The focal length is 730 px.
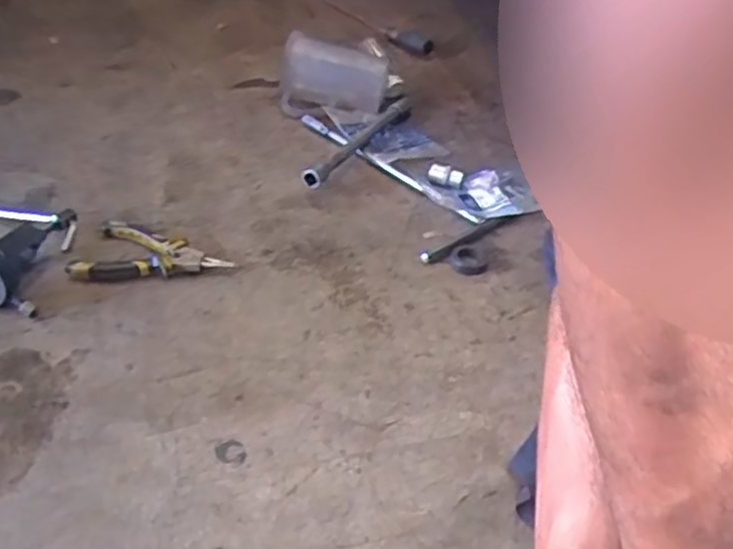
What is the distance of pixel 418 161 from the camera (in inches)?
36.23

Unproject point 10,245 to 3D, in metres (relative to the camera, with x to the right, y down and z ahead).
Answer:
(-0.338, -0.027, 0.691)

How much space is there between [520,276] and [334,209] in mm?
221

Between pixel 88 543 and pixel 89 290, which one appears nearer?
pixel 88 543

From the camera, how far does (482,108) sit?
1.070m

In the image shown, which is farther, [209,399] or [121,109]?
[121,109]

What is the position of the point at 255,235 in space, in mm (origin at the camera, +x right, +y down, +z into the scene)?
(-118, -41, 772)

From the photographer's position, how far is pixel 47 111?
3.314 feet

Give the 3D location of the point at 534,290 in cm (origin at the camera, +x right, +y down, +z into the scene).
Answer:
(16.6, 1.5, 72.9)

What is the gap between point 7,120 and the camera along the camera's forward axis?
3.267 ft

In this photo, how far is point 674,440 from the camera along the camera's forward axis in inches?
8.91

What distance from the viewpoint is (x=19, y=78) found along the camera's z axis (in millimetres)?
1109

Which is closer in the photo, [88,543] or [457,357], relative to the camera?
[88,543]

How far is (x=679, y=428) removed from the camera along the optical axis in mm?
221

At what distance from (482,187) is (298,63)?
1.113ft

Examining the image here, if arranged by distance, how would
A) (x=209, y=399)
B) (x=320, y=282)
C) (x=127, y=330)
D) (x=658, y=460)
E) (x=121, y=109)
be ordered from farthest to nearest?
(x=121, y=109)
(x=320, y=282)
(x=127, y=330)
(x=209, y=399)
(x=658, y=460)

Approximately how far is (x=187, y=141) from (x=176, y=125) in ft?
0.147

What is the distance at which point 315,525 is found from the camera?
0.502 metres

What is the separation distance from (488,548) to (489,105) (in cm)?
73.1

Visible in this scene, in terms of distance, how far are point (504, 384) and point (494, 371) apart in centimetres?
1.6

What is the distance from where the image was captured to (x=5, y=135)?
95.8 centimetres

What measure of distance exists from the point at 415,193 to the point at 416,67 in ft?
1.235

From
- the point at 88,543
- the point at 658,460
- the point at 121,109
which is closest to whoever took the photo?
the point at 658,460
